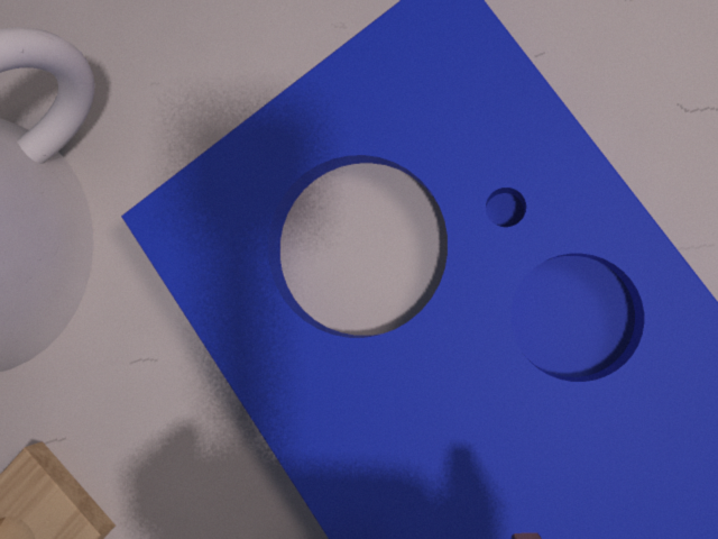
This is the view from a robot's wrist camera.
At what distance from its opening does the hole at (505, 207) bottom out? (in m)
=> 0.01
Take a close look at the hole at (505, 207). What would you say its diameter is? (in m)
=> 0.01
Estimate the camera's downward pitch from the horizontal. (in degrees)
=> 80
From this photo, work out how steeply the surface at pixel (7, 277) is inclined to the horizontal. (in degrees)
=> 90
